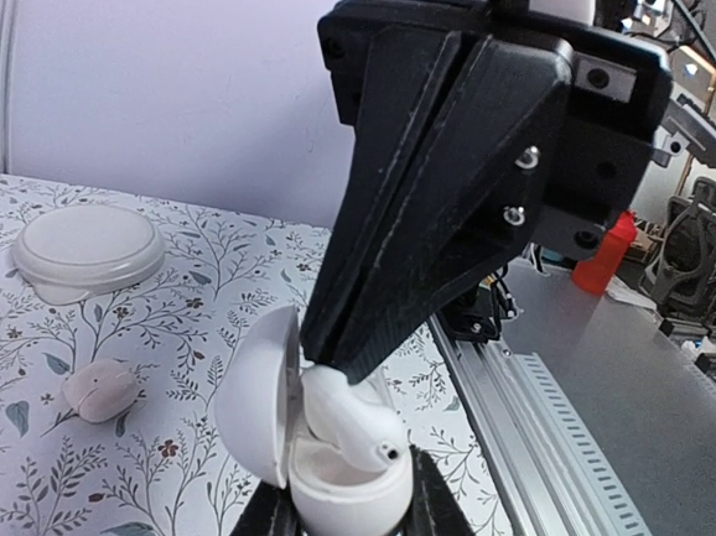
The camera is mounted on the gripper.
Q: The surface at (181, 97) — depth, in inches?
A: Around 22.9 in.
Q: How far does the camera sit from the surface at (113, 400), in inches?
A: Around 9.6 in.
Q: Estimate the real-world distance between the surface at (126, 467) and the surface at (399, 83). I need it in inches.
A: Around 10.5 in.
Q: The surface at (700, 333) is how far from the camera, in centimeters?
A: Around 63.4 cm.
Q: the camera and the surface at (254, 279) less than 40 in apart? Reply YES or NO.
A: YES.
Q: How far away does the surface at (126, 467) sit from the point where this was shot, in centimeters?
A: Around 22.2 cm.
